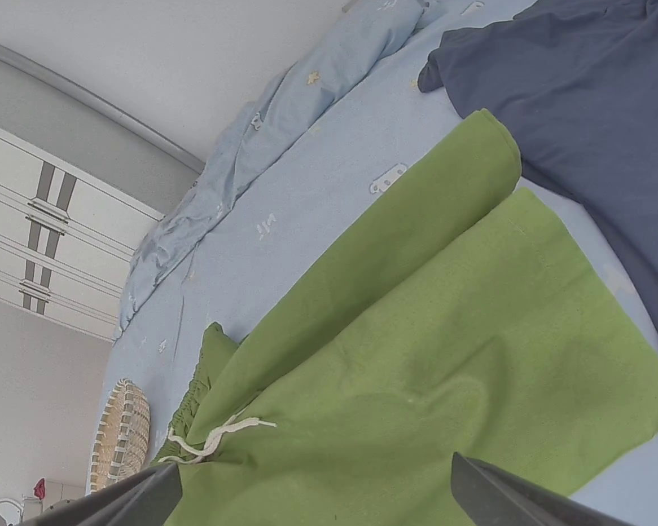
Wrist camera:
What distance is the surface at (330,457) from the camera at? Don't use digits.
twenty centimetres
Are the camera and the surface at (352,379) separated by more than 23 centimetres? Reply YES or NO.
NO
For this image, determine the depth of the surface at (71,396). Don't use digits.
one hundred seventy-three centimetres
how about the surface at (204,98), is it farther than 300 centimetres from the camera
Reply YES or NO.
NO
Camera-to-surface at (475,449) range? Don't use digits.
fourteen centimetres
What is the depth value of the surface at (486,144)? Don't use digits.
seventeen centimetres
In this picture, how far from the camera is the surface at (488,343)? Don't use digits.
fifteen centimetres
